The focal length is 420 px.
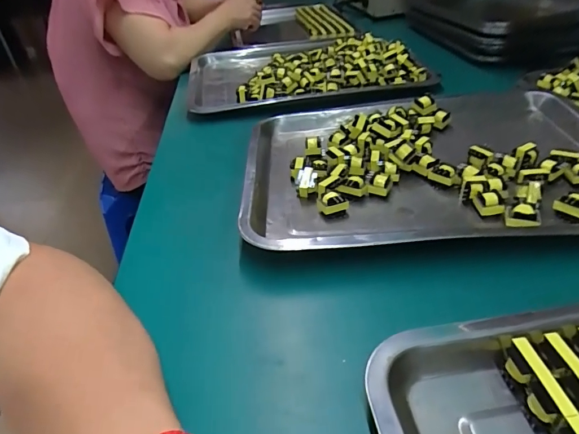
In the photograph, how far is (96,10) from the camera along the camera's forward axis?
31.67 inches

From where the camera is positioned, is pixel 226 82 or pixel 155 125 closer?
pixel 226 82

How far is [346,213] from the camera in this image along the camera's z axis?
1.292 ft

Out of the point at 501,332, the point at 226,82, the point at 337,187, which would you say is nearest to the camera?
the point at 501,332

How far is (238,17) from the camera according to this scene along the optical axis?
0.927 m

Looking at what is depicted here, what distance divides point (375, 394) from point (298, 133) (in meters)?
0.389

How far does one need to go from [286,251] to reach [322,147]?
20.4 centimetres

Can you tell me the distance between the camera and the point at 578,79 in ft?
1.722

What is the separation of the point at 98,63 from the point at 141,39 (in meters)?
0.178

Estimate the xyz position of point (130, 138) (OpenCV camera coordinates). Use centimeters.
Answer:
(-36.3, -17.8, 94.7)

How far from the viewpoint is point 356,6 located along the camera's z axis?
1056 mm

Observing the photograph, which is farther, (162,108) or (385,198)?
(162,108)

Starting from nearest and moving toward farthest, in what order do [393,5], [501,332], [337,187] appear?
[501,332]
[337,187]
[393,5]

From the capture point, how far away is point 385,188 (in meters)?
0.409

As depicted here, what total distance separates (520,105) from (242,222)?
397 mm

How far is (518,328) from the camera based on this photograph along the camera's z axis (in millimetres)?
259

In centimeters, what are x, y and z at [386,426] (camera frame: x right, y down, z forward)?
(5.0, 10.9, 21.6)

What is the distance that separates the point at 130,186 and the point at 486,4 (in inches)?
37.20

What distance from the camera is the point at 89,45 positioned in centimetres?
88.6

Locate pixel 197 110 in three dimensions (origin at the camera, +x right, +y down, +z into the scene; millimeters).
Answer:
(-137, -159, 622)

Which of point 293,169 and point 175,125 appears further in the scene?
point 175,125

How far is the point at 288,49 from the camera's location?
0.828 meters

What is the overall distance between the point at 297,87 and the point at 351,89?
81 mm
